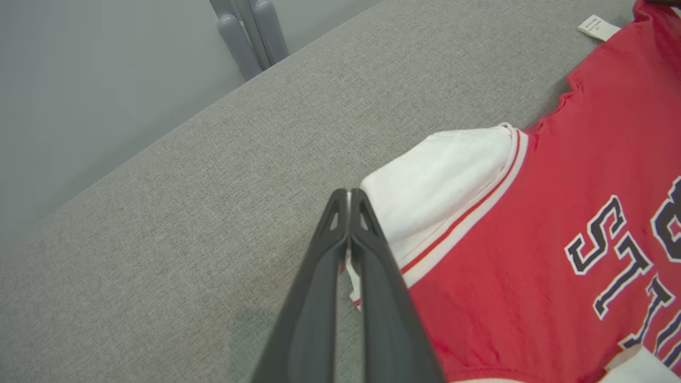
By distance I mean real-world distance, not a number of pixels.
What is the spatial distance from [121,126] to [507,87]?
0.612 meters

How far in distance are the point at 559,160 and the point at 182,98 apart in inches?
23.62

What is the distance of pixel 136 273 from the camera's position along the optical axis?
186 mm

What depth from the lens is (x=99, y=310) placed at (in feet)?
0.584

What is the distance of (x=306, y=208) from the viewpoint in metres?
0.196

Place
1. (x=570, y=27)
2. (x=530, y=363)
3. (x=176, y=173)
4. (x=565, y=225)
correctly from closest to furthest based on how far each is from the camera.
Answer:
(x=530, y=363), (x=565, y=225), (x=176, y=173), (x=570, y=27)

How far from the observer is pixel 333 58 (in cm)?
25.8

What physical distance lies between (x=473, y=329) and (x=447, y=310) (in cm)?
1.9

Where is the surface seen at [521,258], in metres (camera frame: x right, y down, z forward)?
(0.125, 0.052, 0.176)

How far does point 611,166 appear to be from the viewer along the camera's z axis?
19.6 cm

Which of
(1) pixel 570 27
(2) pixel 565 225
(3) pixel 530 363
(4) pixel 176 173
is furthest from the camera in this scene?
(1) pixel 570 27

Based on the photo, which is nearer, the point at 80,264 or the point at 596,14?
the point at 80,264

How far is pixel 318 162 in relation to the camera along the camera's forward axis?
0.688 ft

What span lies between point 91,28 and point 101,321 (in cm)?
39.5

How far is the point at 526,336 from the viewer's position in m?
0.160

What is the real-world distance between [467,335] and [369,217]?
129mm

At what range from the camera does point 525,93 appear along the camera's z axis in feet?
0.742

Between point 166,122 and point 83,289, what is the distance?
436 mm

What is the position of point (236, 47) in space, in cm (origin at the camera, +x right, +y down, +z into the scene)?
(-19.9, -26.3, 49.8)

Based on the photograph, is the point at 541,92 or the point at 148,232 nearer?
the point at 148,232

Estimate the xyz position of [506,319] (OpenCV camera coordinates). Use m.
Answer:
(0.108, 0.088, 0.164)

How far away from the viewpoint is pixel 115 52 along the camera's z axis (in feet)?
1.258

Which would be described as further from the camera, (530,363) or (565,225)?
(565,225)
